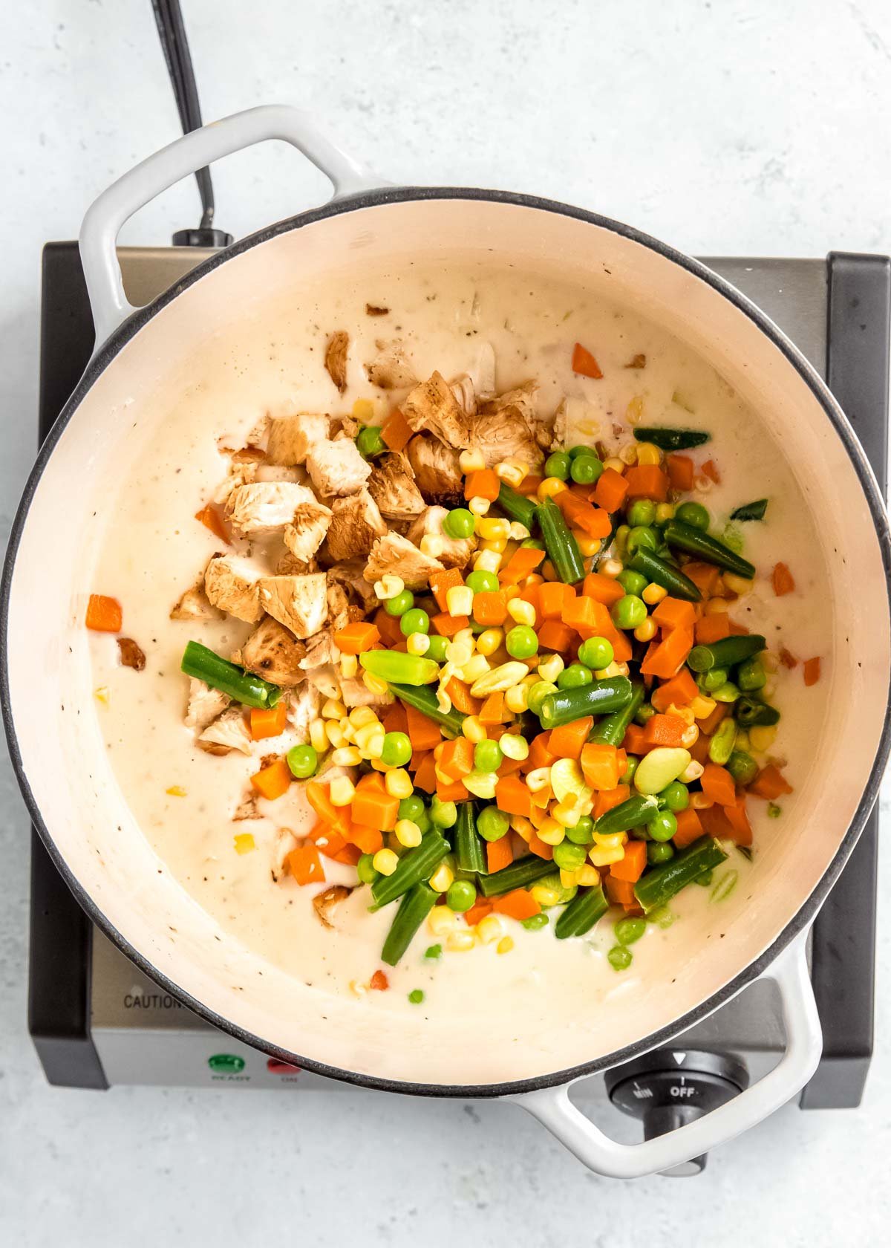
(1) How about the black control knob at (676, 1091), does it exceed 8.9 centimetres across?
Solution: No.
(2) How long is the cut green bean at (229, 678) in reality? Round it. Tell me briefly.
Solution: Around 4 centimetres, longest side.
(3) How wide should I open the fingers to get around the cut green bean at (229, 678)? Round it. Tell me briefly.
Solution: About 1 centimetre, judging by the image.
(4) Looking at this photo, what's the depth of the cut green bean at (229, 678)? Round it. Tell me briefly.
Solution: 51 centimetres.
